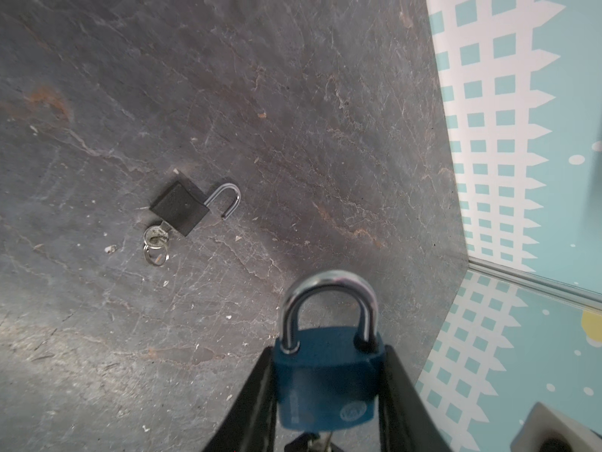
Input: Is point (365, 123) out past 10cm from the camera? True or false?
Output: true
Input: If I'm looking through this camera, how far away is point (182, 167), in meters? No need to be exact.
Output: approx. 0.21m
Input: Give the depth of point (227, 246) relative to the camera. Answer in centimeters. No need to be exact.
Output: approx. 25cm
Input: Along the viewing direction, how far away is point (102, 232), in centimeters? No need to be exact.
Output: approx. 19cm
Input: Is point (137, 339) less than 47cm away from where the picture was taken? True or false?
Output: true
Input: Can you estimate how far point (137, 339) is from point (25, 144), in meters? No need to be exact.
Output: approx. 0.14m
